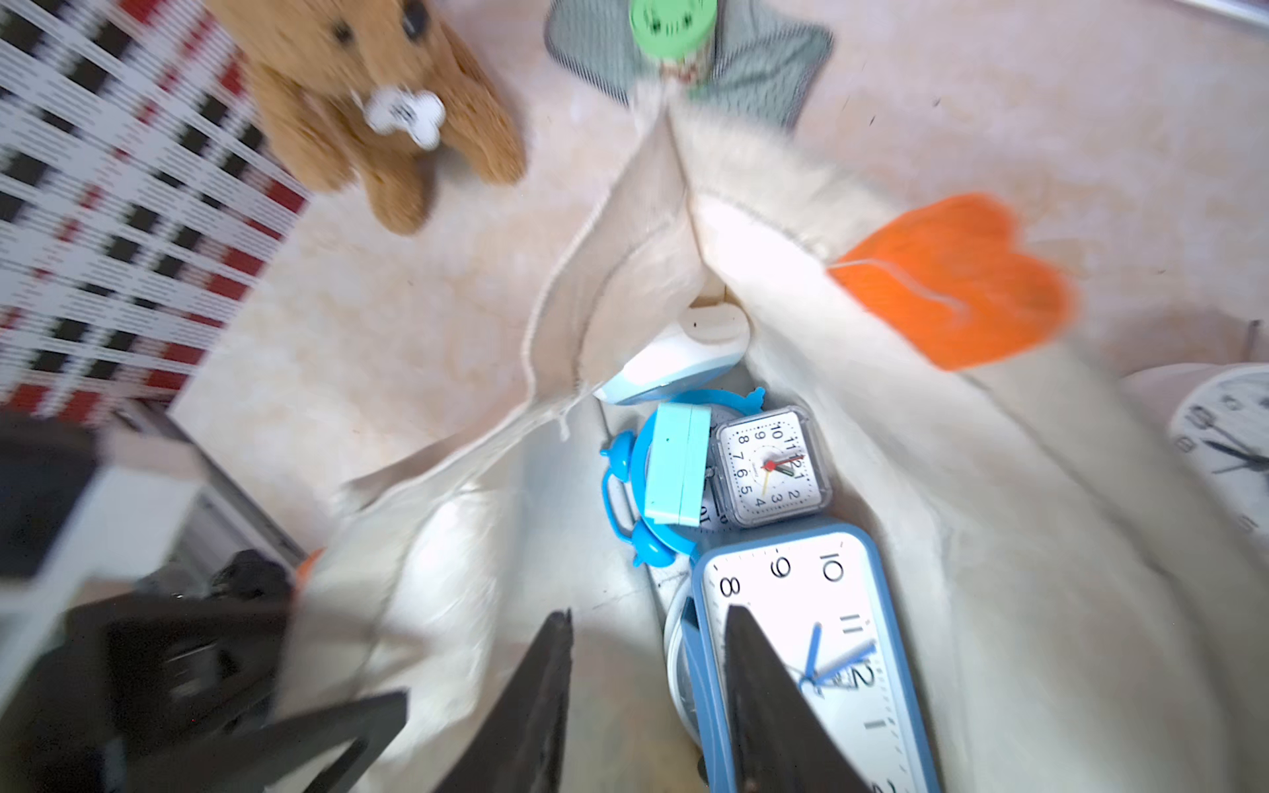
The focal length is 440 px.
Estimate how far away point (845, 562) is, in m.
0.237
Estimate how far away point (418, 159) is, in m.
0.420
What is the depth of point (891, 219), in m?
0.105
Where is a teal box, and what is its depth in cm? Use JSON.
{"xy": [681, 441], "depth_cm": 24.8}
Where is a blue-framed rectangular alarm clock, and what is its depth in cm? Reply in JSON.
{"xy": [800, 571], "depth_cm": 24.0}
